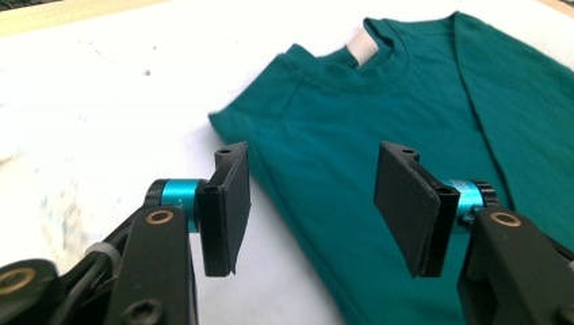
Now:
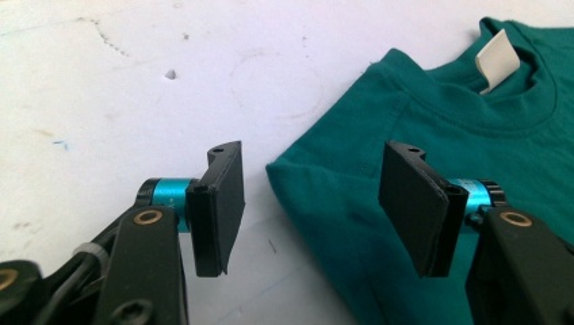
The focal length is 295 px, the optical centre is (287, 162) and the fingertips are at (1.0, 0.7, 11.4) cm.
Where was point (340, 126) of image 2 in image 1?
[257, 94]
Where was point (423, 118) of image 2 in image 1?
[312, 85]
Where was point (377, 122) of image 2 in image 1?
[281, 90]
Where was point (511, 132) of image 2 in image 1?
[371, 89]
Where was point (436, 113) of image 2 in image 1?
[321, 81]
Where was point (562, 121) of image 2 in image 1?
[408, 81]
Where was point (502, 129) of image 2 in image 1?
[365, 88]
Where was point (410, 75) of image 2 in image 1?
[305, 59]
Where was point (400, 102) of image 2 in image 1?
[297, 77]
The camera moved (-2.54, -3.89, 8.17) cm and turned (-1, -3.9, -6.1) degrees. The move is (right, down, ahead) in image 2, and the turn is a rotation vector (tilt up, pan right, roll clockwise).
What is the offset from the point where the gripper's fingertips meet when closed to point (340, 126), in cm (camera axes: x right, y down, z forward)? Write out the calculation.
In image 1: (257, 94)
Lens distortion: small
Without the rotation = (257, 94) rotated by (1, 3.9, 6.1) degrees = (285, 87)
Disparity in x = 285 - 340 = -55 px
Pixels from centre = 285 - 287 = -2 px
Depth = (focal length * move right - pixels from centre * move ahead) / disparity = (295 * (-2.54) - (-2) * 8.17) / (-55) = (-749.3 - (-16.34)) / (-55) = -732.96 / (-55) = 13.3 cm
Right of the camera = (x - centre x) * depth / focal length = (340 - 287) * 13.3 / 295 = 2.4 cm
Down from the camera = (y - centre y) * depth / focal length = (126 - 162) * 13.3 / 295 = -1.6 cm
Offset = (right, down, depth) - fingertips = (2.4, -1.6, 13.3) - (1.0, 0.7, 11.4) = (1.4, -2.3, 1.9) cm
Between the fingers? no
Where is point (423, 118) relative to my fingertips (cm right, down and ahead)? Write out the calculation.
In image 1: (312, 85)
Lens distortion: small
Without the rotation = (312, 85) rotated by (1, 3.9, 6.1) degrees = (341, 83)
Disparity in x = 341 - 423 = -82 px
Pixels from centre = 341 - 287 = 54 px
Depth = (focal length * move right - pixels from centre * move ahead) / disparity = (295 * (-2.54) - 54 * 8.17) / (-82) = (-749.3 - 441.18) / (-82) = -1190.48 / (-82) = 14.5 cm
Right of the camera = (x - centre x) * depth / focal length = (423 - 287) * 14.5 / 295 = 6.7 cm
Down from the camera = (y - centre y) * depth / focal length = (118 - 162) * 14.5 / 295 = -2.2 cm
Offset = (right, down, depth) - fingertips = (6.7, -2.2, 14.5) - (1.0, 0.7, 11.4) = (5.7, -2.9, 3.1) cm
Between the fingers? no
